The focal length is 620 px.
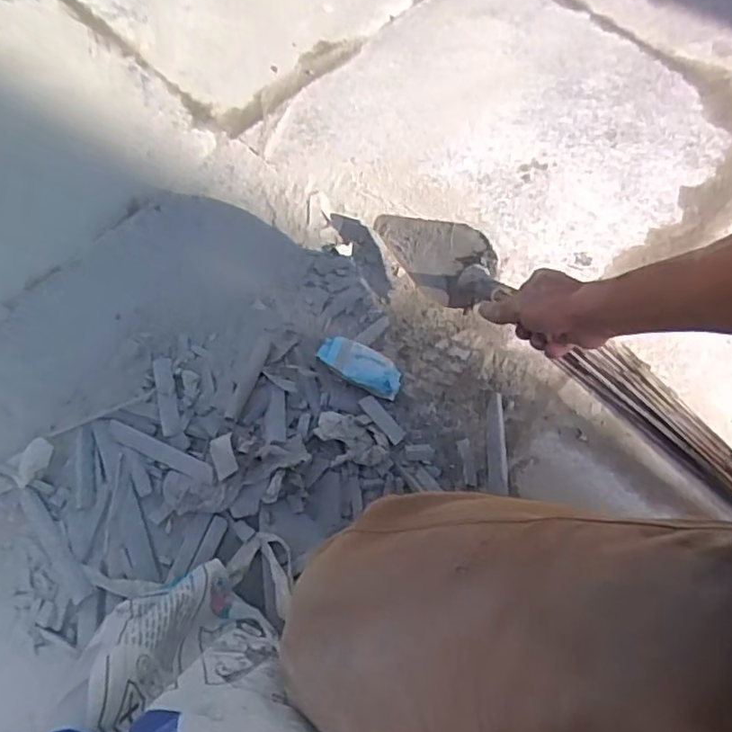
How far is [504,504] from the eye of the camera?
473 millimetres

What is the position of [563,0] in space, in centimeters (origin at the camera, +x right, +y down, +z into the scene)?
(33.3, -61.6, 105.2)

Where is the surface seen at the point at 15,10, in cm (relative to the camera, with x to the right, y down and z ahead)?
(-58.3, -59.1, 103.1)

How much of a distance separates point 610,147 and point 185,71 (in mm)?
664

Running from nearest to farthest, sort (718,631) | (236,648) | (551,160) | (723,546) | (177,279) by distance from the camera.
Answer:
(718,631) → (723,546) → (236,648) → (177,279) → (551,160)

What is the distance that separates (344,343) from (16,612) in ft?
1.54

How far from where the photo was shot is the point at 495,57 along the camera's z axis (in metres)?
1.01

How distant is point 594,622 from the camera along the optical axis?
14.12 inches

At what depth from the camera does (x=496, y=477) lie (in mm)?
741

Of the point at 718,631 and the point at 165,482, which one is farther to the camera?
the point at 165,482

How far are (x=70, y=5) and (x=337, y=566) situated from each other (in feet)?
3.50

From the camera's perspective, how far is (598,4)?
3.428ft

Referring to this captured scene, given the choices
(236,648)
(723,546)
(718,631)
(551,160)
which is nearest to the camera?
(718,631)

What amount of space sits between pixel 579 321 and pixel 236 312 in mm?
444

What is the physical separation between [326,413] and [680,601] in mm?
447

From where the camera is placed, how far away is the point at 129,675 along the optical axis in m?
0.46

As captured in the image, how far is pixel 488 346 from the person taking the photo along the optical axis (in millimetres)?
809

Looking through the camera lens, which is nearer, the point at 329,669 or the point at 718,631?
the point at 718,631

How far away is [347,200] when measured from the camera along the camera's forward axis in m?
0.89

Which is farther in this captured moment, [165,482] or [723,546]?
[165,482]

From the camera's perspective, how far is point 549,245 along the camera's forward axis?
86.9 cm

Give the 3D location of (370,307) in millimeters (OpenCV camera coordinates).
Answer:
(6, -78, 820)

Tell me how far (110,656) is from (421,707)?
0.810 feet
